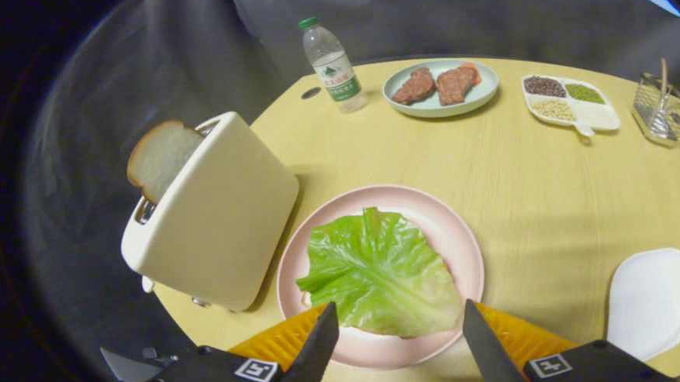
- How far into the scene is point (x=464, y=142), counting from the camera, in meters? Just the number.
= 0.316
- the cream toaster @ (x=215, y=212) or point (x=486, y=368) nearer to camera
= point (x=486, y=368)
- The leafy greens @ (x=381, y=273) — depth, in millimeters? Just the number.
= 215
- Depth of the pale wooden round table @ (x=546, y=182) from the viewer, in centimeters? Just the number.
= 22.2
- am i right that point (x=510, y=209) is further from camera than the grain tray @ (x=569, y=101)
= No
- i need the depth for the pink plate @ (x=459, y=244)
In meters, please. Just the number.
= 0.210
